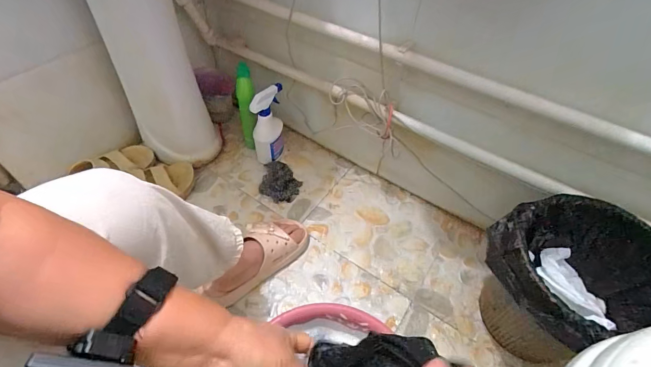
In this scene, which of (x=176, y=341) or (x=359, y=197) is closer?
(x=176, y=341)

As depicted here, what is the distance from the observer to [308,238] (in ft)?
2.545

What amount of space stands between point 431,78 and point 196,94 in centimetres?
51.7

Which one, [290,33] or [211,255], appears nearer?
[211,255]

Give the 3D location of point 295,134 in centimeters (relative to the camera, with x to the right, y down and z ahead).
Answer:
(-8.7, -14.3, 97.8)

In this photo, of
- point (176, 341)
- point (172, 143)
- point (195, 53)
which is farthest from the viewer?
point (195, 53)

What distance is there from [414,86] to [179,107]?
535mm

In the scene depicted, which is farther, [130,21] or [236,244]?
[130,21]

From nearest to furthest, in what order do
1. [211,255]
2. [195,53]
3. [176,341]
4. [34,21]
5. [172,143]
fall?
[176,341], [211,255], [34,21], [172,143], [195,53]

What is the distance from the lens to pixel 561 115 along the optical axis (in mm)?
536

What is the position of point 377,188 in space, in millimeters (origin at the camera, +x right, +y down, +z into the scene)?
(138, 13, 888)

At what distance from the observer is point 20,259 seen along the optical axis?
23.0 cm

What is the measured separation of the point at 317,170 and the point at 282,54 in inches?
12.16

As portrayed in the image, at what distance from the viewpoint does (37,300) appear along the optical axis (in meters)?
0.232

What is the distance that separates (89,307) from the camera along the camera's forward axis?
245 mm

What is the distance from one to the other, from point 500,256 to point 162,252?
48.8cm

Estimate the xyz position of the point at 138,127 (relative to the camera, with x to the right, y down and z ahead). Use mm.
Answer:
(-471, -141, 847)

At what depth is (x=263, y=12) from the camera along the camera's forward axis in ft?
2.465

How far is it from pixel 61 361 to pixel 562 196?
0.676 m

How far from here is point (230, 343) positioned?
288 mm

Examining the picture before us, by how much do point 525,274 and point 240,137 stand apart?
0.778 m

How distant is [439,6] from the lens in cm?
57.4

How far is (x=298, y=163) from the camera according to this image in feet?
3.054
